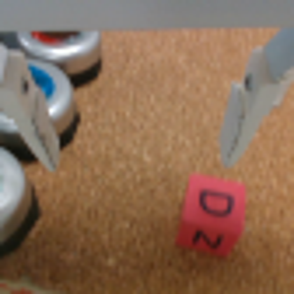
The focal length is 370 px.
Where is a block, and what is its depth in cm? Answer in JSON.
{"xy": [211, 222], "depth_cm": 21.2}
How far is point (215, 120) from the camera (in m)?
0.305
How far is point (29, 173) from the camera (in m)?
0.259
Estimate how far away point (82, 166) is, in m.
0.267
